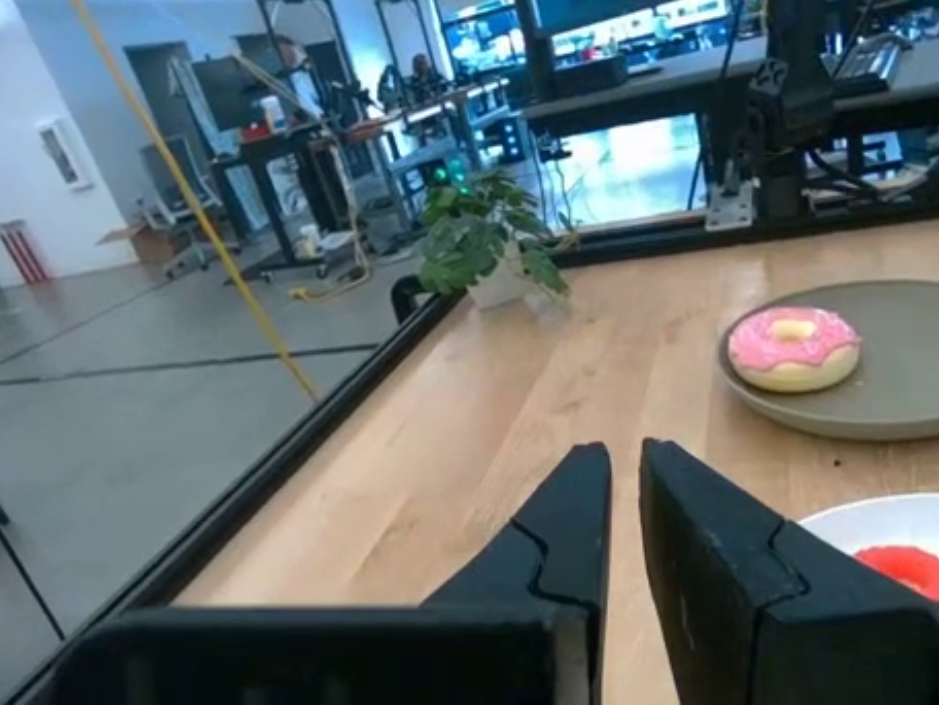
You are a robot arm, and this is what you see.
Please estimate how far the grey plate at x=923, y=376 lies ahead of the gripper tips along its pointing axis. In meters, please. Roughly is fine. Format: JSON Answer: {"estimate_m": 0.29}
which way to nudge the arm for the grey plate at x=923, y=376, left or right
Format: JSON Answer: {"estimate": "right"}
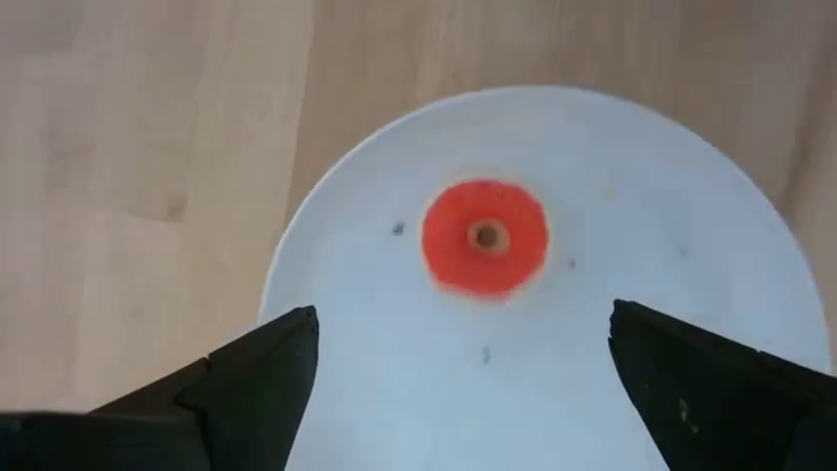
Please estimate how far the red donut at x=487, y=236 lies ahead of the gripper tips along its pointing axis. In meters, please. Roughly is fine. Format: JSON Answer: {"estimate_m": 0.05}
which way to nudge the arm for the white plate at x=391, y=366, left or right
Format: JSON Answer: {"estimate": "left"}
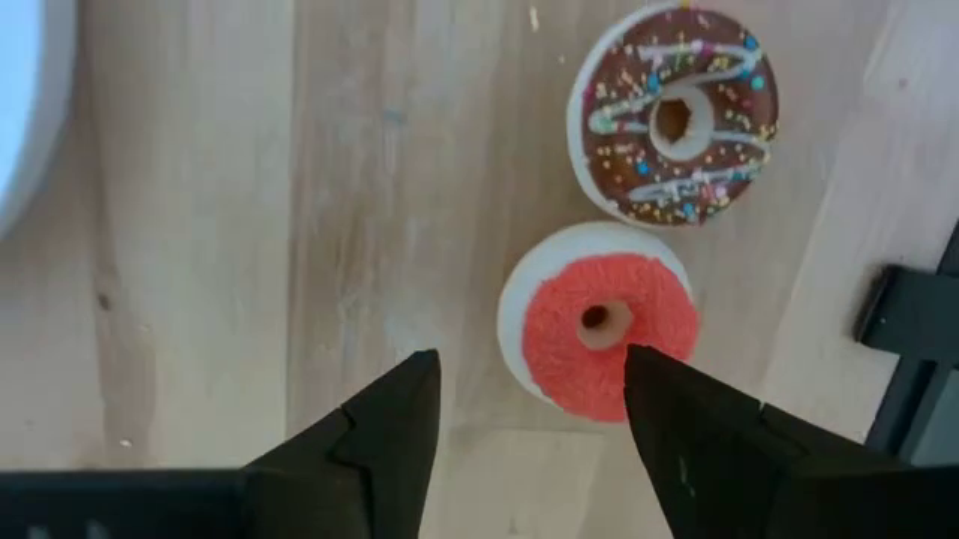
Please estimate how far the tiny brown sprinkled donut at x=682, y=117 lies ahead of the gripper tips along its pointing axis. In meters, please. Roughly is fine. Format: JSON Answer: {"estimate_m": 0.03}
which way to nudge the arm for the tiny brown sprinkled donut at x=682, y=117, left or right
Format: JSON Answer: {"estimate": "right"}
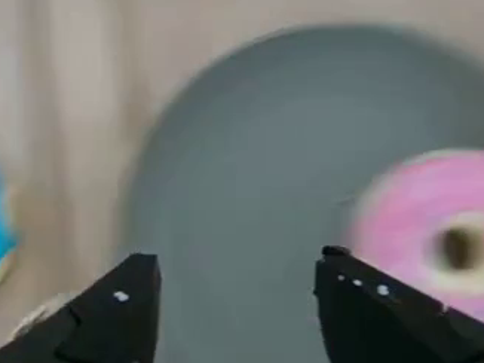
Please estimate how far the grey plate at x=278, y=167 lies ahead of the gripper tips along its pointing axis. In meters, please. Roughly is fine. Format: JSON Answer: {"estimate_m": 0.12}
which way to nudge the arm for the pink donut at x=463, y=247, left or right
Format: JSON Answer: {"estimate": "right"}
